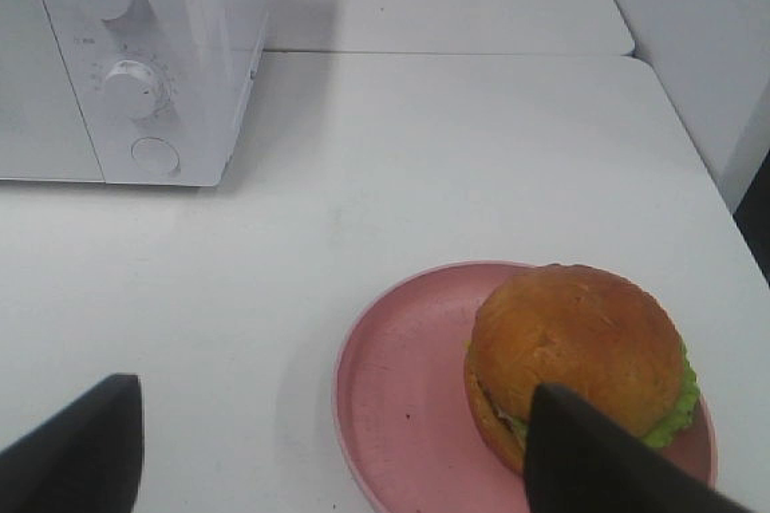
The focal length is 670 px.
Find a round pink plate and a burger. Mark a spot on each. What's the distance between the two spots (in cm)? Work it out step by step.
Round pink plate: at (382, 410), depth ≈ 40.6 cm
Burger: at (576, 350), depth ≈ 32.2 cm
Offset across the image ≈ 10.1 cm
Depth offset = 40.6 - 32.2 = 8.4 cm
Distance = √(offset across the image² + depth offset²) = √(10.1² + 8.4²) = 13.1 cm
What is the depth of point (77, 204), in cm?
54.5
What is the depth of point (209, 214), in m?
0.533
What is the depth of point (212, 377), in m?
0.431
